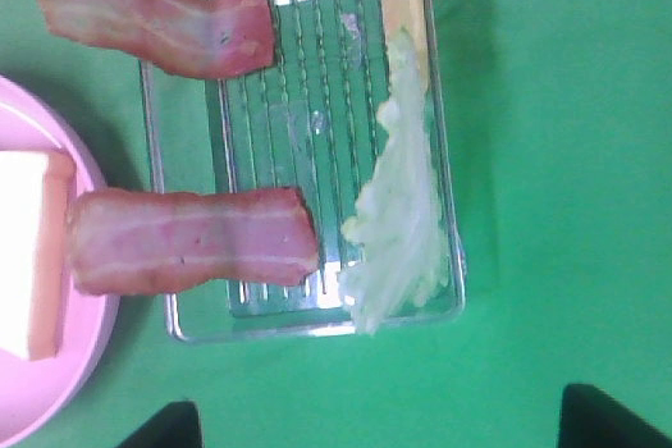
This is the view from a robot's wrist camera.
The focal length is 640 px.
Input: Turn the picture a full 360 degrees. Is the lettuce now to the right or left of the bacon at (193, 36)?
a. left b. right
Output: b
Input: Could the gripper sweep through the whole right half of the photo and hit the bacon?
a. yes b. no
Output: b
Input: In pixel coordinates with the origin at the top-left and y increasing downward, which has the smaller y value: the lettuce or the bacon?
a. the lettuce b. the bacon
Output: b
